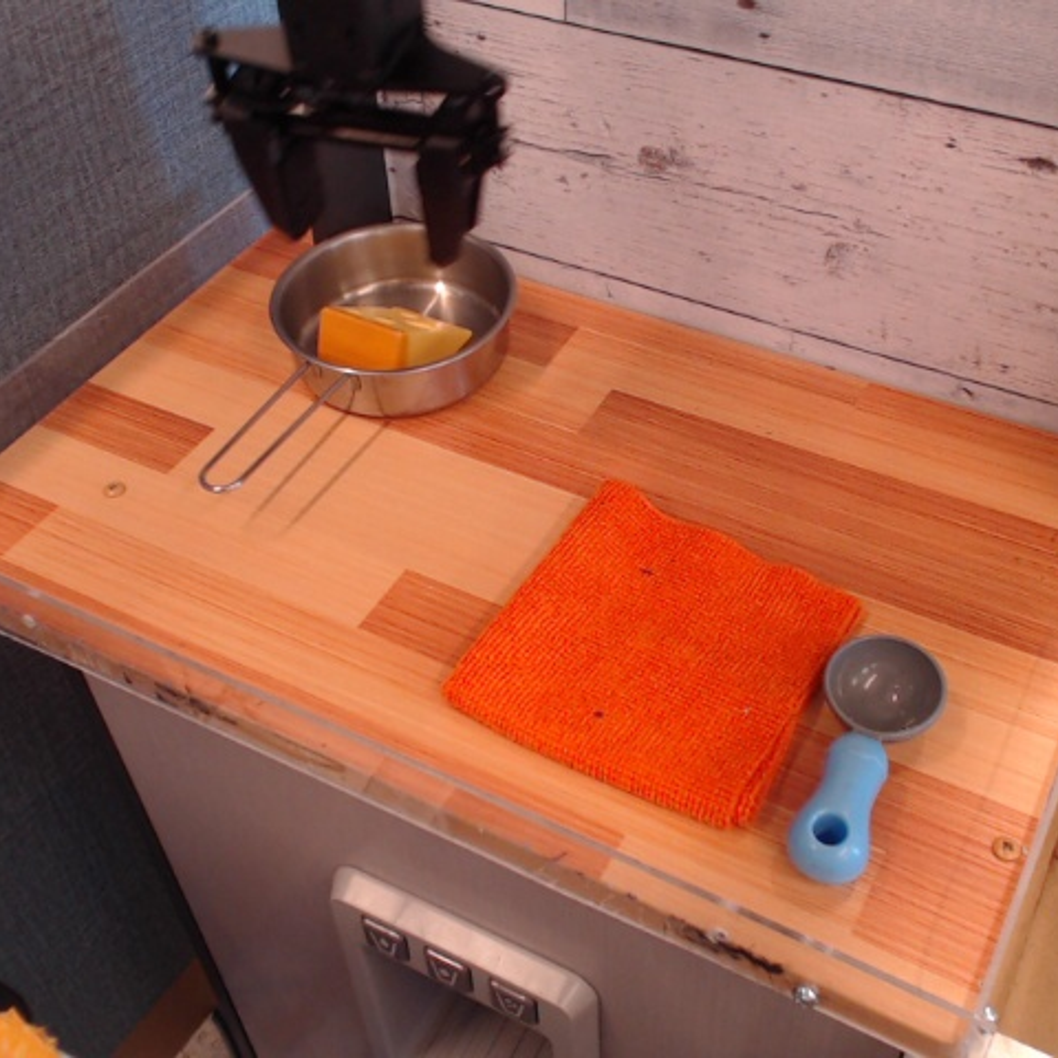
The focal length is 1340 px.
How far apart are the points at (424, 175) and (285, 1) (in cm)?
6.4
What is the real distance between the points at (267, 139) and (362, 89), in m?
0.044
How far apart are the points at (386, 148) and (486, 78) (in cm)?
4.3
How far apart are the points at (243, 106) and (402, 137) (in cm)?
5.1
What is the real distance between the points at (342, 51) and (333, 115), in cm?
3.1
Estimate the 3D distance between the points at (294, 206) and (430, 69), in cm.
7.9
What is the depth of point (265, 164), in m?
0.438
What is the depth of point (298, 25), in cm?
39.8
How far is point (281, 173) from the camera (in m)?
0.448
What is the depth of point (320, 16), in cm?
39.4
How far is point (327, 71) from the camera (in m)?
0.408
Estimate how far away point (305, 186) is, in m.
0.468
